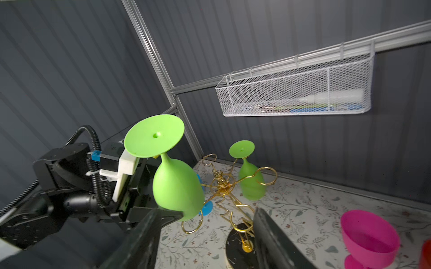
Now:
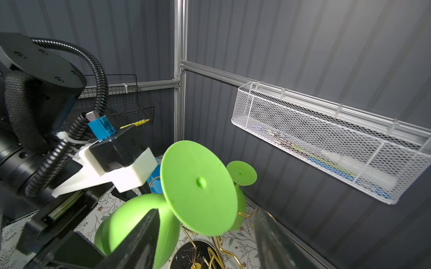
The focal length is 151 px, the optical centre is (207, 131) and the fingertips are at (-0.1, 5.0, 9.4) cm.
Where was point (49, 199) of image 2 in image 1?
[114, 204]
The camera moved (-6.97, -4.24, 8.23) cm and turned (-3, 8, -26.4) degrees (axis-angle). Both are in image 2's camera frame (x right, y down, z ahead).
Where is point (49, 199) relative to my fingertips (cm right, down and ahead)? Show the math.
In image 1: (114, 204)
Lens distortion: small, but non-square pixels can throw off triangulation
Depth by eye ≈ 14.1 cm
Right of the camera ≈ -14.8 cm
Down from the camera ≈ 6.0 cm
Offset = (right, down, depth) − fingertips = (-14.8, 6.0, 14.1) − (-0.1, 5.0, 9.4) = (-14.7, 1.0, 4.7) cm
Between the fingers? no
